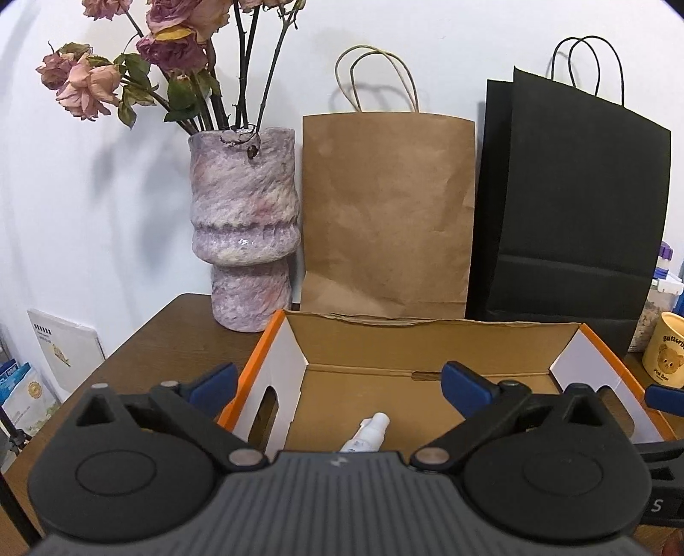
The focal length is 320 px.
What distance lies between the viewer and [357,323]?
30.0 centimetres

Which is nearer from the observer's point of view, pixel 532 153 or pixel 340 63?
pixel 532 153

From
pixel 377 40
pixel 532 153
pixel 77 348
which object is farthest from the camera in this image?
pixel 77 348

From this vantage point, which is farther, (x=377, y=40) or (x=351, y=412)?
(x=377, y=40)

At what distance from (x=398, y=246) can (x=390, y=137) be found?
0.12m

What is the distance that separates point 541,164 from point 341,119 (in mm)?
226

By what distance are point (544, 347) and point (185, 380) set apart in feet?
1.27

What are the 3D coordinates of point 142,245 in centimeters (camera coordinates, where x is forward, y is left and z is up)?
(49.5, 35.7, 7.2)

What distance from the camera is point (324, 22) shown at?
31.7 centimetres

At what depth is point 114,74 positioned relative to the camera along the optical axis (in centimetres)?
20.2

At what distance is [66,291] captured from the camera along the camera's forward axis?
0.59 meters

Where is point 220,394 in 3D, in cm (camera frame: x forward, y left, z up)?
(11.7, 4.8, -4.4)

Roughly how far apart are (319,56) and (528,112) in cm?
26.8

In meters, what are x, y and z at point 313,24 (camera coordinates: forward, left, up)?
(0.319, 0.036, 0.349)

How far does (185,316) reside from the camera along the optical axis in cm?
41.5

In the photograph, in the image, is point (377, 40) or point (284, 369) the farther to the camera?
point (377, 40)

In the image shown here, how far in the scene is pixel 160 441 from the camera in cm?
5.7

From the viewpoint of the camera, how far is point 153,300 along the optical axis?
54.0 cm

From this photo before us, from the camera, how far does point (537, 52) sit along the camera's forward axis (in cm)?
28.3

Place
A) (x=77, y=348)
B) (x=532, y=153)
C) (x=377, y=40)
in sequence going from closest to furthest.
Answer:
(x=532, y=153)
(x=377, y=40)
(x=77, y=348)

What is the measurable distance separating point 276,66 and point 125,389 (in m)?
0.44

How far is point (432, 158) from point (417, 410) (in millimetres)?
263

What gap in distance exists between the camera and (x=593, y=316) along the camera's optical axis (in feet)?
0.99
